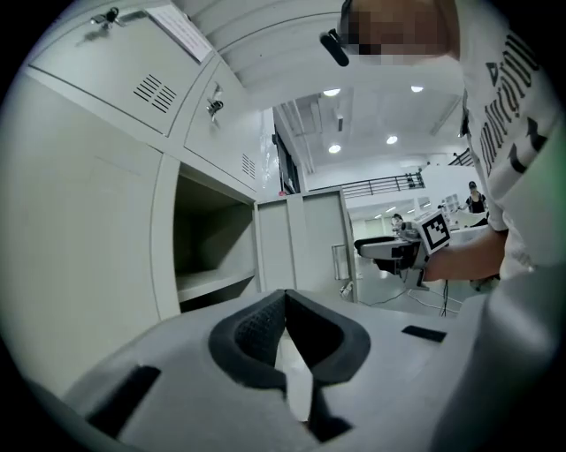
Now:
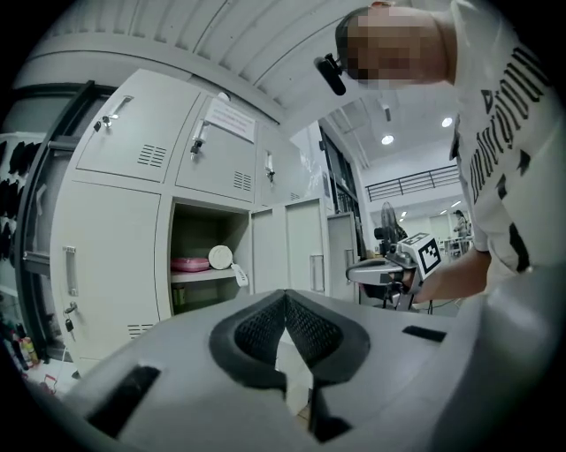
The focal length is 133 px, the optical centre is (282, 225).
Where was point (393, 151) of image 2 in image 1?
[338, 160]
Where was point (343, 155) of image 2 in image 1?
[291, 158]
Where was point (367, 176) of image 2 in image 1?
[311, 180]
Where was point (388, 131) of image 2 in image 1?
[336, 141]
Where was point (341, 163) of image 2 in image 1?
[289, 165]
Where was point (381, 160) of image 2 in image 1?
[326, 167]
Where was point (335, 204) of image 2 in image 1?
hidden
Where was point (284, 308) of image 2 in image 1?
on the gripper
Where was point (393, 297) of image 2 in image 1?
moved
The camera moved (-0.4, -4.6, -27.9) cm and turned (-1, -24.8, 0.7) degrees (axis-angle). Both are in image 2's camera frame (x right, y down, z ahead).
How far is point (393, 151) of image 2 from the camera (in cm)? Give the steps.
In image 1: (338, 160)
Lens distortion: too large to triangulate
Estimated depth ≈ 447.2 cm
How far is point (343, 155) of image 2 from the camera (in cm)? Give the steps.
In image 1: (291, 158)
Lens distortion: too large to triangulate
Estimated depth ≈ 478.1 cm
